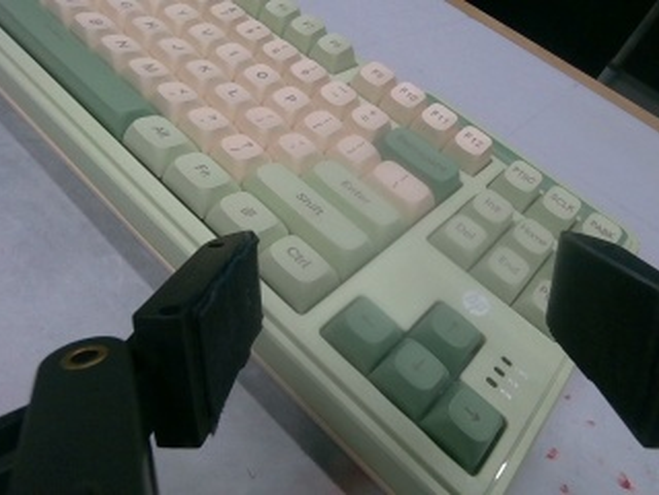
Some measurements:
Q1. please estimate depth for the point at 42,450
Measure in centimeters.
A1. ~5.3 cm

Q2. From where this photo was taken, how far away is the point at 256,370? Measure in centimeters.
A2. ~14.4 cm

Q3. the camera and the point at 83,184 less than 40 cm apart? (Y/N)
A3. Y

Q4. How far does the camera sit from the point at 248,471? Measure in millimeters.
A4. ~125 mm

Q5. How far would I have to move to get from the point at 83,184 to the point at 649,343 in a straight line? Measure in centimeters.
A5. ~18.6 cm

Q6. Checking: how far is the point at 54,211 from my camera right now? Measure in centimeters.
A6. ~16.7 cm

